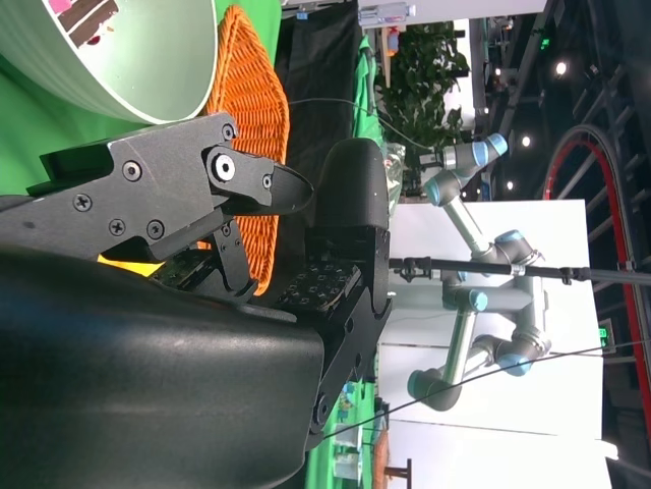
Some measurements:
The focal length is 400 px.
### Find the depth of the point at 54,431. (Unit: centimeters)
5.7 cm.

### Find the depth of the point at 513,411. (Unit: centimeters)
159.0 cm.

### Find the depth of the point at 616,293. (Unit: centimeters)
365.4 cm.

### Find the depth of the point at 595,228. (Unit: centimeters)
411.4 cm.

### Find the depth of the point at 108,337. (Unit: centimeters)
6.3 cm.

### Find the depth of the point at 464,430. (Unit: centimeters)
160.0 cm.

